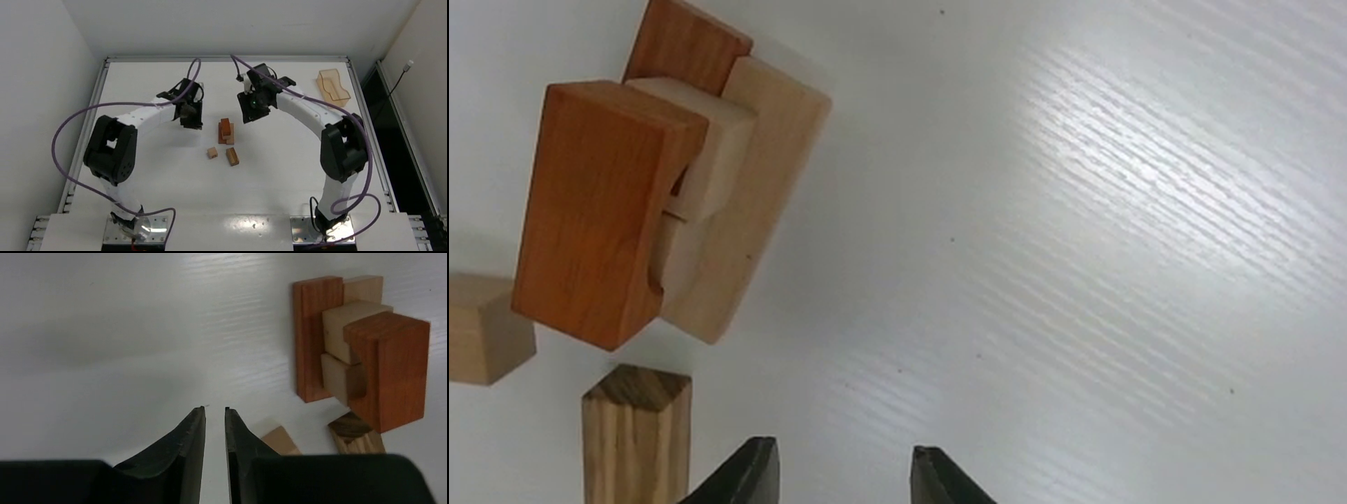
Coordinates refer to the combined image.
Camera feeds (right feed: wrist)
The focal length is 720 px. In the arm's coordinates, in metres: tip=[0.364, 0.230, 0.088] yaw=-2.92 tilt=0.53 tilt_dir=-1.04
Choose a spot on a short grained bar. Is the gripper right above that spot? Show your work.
Short grained bar: at (635, 445)
Where the gripper would land: (892, 315)
Offset right in the image ≈ -0.086 m
Offset up in the image ≈ -0.043 m
Image right, in the arm's axes = (cos(yaw), sin(yaw)) = (cos(-2.92), sin(-2.92)) = (-0.976, -0.220)
Image up, in the arm's axes = (-sin(yaw), cos(yaw)) = (0.220, -0.976)
Move = offset right * image right + offset up * image up = -0.086 * (-0.976, -0.220) + (-0.043) * (0.220, -0.976) = (0.074, 0.061) m
Target = tip + move = (0.364, 0.230) + (0.074, 0.061) = (0.438, 0.291) m
Length of the move = sqrt(0.074^2 + 0.061^2) = 0.096 m
Lined up (within 0.02 m)? 0.096 >= 0.02, so no
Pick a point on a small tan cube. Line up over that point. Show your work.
Small tan cube: at (469, 328)
Where the gripper would land: (892, 315)
Offset right in the image ≈ -0.140 m
Offset up in the image ≈ -0.003 m
Image right, in the arm's axes = (cos(yaw), sin(yaw)) = (cos(-2.92), sin(-2.92)) = (-0.976, -0.220)
Image up, in the arm's axes = (-sin(yaw), cos(yaw)) = (0.220, -0.976)
Move = offset right * image right + offset up * image up = -0.140 * (-0.976, -0.220) + (-0.003) * (0.220, -0.976) = (0.136, 0.034) m
Target = tip + move = (0.364, 0.230) + (0.136, 0.034) = (0.500, 0.264) m
Length of the move = sqrt(0.136^2 + 0.034^2) = 0.140 m
Lined up to begin with (within 0.02 m)? 0.140 >= 0.02, so no
